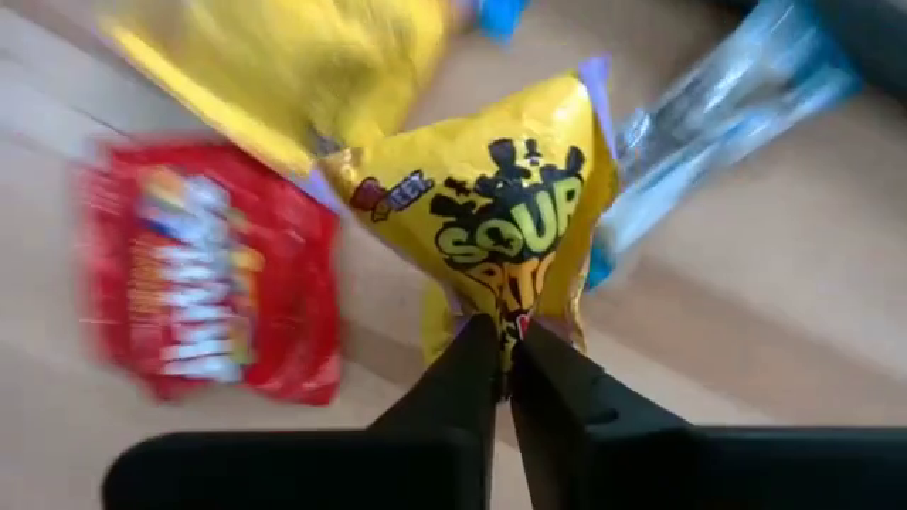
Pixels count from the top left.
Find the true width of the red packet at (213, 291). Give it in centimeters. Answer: 7.1cm
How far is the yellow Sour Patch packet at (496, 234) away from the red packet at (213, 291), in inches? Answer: 3.5in
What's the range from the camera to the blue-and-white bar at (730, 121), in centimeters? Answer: 12.8cm
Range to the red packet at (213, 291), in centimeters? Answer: 12.9cm
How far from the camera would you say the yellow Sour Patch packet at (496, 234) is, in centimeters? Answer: 8.8cm
